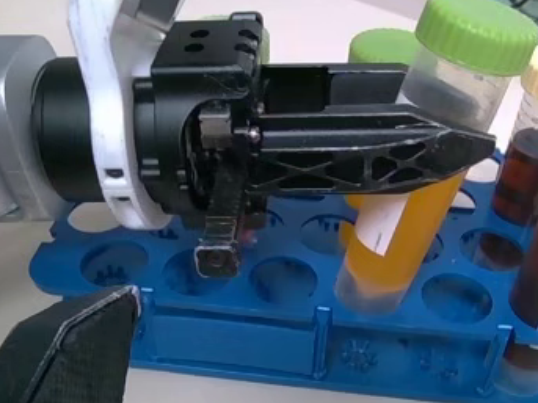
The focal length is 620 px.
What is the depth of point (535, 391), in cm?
25.4
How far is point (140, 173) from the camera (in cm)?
18.5
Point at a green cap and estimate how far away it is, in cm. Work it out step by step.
Location: (477, 33)
Edges: (423, 9), (531, 56)
Size in pixels = √((531 − 423)² + (56 − 9)²) = 118 px
Real size ≈ 3.3 cm
Distance from the camera = focal length × real size / size in pixels = 620 × 3.3 / 118 = 17.3 cm
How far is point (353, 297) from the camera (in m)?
0.233
